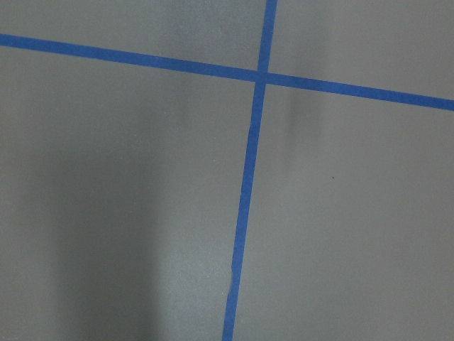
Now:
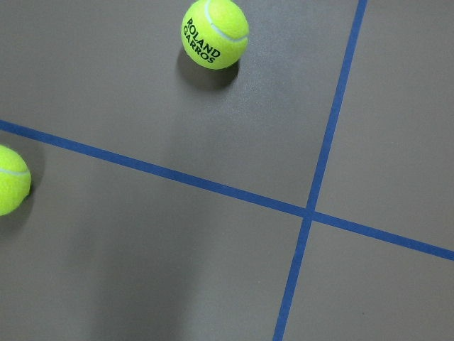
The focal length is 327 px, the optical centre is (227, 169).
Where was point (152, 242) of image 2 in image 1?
[84, 135]
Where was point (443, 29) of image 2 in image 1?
out of view
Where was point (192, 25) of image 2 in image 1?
out of view
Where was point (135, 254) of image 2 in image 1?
[68, 151]
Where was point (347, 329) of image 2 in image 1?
[318, 197]
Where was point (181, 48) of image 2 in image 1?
out of view
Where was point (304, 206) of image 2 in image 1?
[255, 68]
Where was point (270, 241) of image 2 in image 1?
[221, 114]
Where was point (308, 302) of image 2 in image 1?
[272, 175]
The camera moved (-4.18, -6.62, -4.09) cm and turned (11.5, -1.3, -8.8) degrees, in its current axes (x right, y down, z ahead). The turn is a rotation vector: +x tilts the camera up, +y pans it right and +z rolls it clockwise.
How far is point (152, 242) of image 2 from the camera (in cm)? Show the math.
Match in image 1: (84, 135)
Lens distortion: small
Corrected for the turn = (84, 135) rotated by (-11.5, 1.3, 8.8) degrees = (95, 180)
Parallax in y = 180 − 242 = -62 px
Pixels from centre = 180 − 169 = 11 px
Depth = (focal length × move down − pixels from centre × move ahead) ÷ parallax = (327 × (-6.62) − 11 × (-4.09)) ÷ (-62) = (-2164.74 − (-44.99)) ÷ (-62) = -2119.75 ÷ (-62) = 34.2 cm
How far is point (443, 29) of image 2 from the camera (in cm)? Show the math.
Match in image 1: out of view, so can't triangulate
Estimated depth ≈ 39.0 cm
